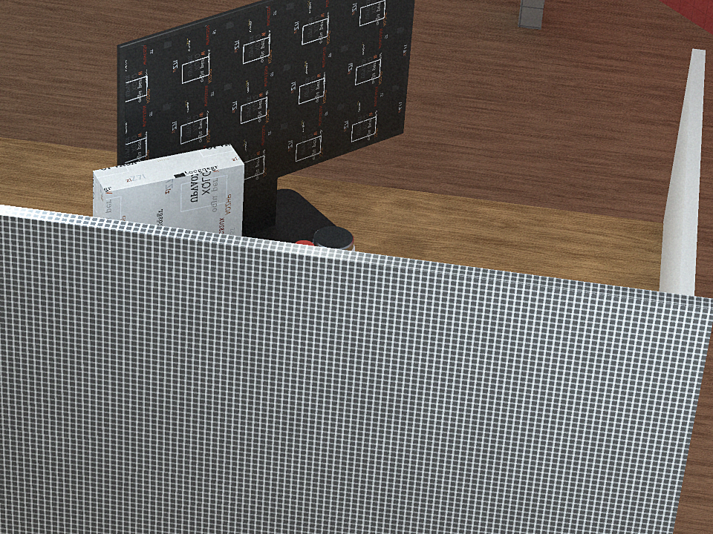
Query: How far does the surface at <503, 358> lie from the point of view of this shot? Answer in a sentence.
Result: From where the picture was taken, the surface at <503, 358> is about 9.4 feet away.
Query: From the camera, how far is the monitor at pixel <269, 95>? Answer in a sentence.
Result: From where the picture was taken, the monitor at pixel <269, 95> is about 11.8 feet away.
Query: How far would I have to move to get from the monitor at pixel <269, 95> to the surface at <601, 105> in a straight line? Answer in a sentence.
Result: Going straight from the monitor at pixel <269, 95> to the surface at <601, 105> covers 7.8 feet.
Query: Estimate the true distance between the surface at <89, 225> and the surface at <510, 448>. Answer in a sentence.
Result: The surface at <89, 225> and the surface at <510, 448> are 1.9 feet apart.
Query: As seen in the photo, which lies farther from the camera: the surface at <353, 160> or the surface at <510, 448>? Answer in a sentence.
Result: Comparing the surface at <353, 160> with the surface at <510, 448>, the object at greater depth is the surface at <353, 160>.
Query: In this image, which is closer: the surface at <271, 210> or the surface at <89, 225>? Answer in a sentence.
Result: Between the surface at <271, 210> and the surface at <89, 225>, the lens is nearest to the surface at <89, 225>.
